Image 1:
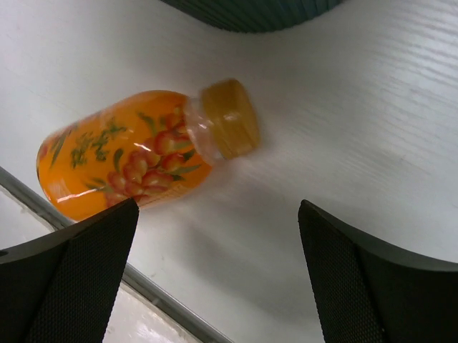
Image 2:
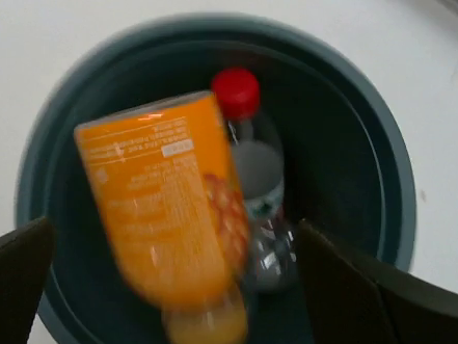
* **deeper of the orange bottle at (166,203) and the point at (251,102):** The point at (251,102).
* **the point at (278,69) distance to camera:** 25.6 cm.
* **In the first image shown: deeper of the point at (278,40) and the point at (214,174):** The point at (214,174).
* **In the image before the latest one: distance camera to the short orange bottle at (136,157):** 12.8 cm.
